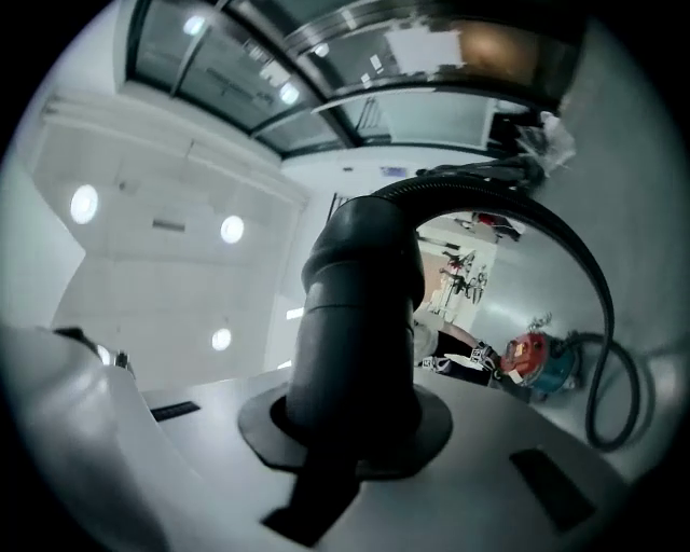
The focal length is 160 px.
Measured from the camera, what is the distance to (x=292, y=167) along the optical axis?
3010mm

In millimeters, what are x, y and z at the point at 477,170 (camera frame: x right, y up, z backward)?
(1519, 1278, -1422)

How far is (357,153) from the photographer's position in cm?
232.3

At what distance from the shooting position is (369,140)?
2.217 m

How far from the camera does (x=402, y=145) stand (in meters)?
1.987

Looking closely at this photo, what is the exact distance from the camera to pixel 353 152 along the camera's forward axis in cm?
235.6

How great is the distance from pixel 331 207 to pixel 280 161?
1.682 meters

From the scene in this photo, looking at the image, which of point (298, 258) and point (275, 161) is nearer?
point (275, 161)

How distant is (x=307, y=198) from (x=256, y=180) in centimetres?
163.7

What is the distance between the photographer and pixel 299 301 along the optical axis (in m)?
4.409

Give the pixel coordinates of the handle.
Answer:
(361, 322)

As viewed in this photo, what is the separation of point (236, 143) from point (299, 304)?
4055mm

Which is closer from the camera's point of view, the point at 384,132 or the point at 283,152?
the point at 384,132

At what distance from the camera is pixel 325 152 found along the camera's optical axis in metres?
2.620

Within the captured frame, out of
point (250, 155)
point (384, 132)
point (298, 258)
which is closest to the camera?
point (384, 132)

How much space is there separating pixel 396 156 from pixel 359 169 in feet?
2.444

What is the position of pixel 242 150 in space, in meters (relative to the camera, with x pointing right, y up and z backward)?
(-2.140, 2.568, -2.410)

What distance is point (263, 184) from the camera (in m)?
3.271
